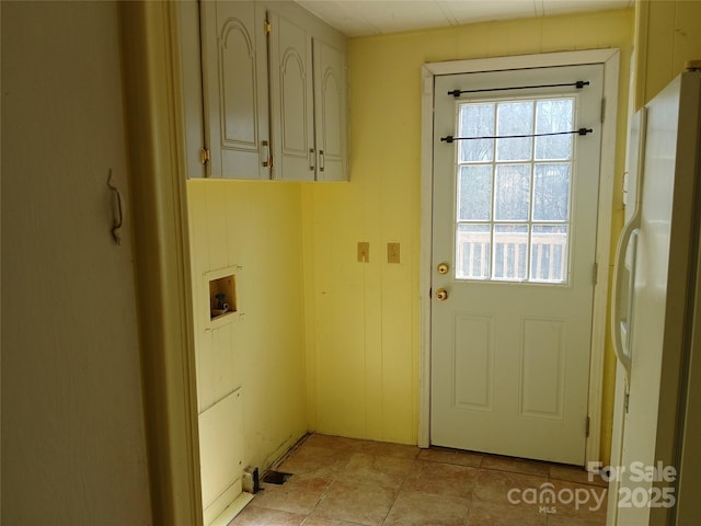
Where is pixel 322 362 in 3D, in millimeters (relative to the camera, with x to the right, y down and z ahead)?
(-171, 607, 3420)

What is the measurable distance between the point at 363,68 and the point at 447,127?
58 cm

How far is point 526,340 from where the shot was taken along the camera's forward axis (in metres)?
3.01

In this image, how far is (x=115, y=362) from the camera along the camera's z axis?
756 mm

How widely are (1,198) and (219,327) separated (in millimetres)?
2016

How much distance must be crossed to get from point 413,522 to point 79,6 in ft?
8.09

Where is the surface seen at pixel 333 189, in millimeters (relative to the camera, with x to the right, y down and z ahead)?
(-98, -426, 3219)

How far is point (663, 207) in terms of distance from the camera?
3.80 feet

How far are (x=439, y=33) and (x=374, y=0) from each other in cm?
59

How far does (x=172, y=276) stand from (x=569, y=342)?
2.57 m

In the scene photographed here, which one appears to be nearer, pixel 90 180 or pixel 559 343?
pixel 90 180

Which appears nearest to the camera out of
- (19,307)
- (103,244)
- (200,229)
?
(19,307)

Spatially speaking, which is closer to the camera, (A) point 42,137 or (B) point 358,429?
(A) point 42,137

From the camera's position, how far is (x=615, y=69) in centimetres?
269

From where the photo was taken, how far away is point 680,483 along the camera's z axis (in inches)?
44.0

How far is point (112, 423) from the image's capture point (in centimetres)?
75

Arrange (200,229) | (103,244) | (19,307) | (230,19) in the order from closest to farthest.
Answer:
1. (19,307)
2. (103,244)
3. (230,19)
4. (200,229)

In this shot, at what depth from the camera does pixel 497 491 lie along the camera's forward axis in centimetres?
279

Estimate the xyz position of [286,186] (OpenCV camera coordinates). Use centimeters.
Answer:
(-36, -43, 314)

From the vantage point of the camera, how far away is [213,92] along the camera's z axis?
1.87 metres

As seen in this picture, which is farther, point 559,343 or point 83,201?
point 559,343

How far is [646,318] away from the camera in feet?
4.16

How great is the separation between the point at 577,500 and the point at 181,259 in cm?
259
